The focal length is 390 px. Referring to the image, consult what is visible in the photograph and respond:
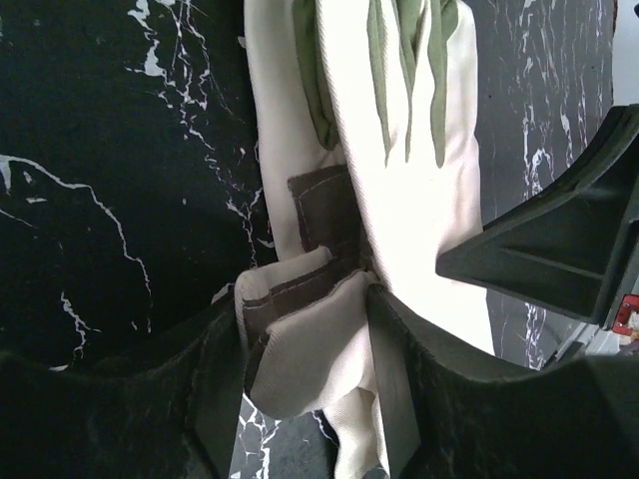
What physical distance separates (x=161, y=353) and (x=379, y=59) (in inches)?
4.85

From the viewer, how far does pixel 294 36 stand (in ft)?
0.454

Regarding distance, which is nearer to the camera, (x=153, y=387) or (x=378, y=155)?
(x=153, y=387)

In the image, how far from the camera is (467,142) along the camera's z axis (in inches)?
8.56

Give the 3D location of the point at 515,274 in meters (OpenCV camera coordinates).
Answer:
(0.110, 0.017, 0.211)

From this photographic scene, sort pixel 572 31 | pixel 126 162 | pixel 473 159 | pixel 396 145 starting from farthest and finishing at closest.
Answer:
pixel 572 31
pixel 473 159
pixel 396 145
pixel 126 162

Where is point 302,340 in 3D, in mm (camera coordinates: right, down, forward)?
(-3, 30, 121)

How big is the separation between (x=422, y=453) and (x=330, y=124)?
0.375 feet

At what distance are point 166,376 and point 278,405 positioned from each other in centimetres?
6.6

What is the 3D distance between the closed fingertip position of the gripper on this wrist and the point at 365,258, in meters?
0.028

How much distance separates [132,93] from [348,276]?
3.70 inches

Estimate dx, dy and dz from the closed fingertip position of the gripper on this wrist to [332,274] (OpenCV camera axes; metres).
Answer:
(0.009, -0.006, 0.004)

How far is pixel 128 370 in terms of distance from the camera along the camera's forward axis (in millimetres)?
66

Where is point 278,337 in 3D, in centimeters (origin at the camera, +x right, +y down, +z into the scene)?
(-1.0, 2.7, 11.3)

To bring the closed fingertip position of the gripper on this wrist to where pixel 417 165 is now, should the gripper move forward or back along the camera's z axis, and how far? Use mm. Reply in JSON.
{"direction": "forward", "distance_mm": 45}

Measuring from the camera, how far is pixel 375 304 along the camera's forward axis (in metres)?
0.127

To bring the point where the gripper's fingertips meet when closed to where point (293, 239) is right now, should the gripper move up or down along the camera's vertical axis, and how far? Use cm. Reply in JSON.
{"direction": "up", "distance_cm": 2.0}

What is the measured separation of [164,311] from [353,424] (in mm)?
107

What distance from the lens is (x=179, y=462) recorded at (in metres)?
0.073

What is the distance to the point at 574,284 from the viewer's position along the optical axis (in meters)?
0.197

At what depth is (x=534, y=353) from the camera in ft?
1.223

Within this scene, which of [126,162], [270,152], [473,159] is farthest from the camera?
[473,159]

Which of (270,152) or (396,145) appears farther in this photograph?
(396,145)

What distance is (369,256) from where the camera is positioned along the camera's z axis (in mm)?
156

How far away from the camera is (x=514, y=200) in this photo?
31.4cm

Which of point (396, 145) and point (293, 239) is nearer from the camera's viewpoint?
point (293, 239)
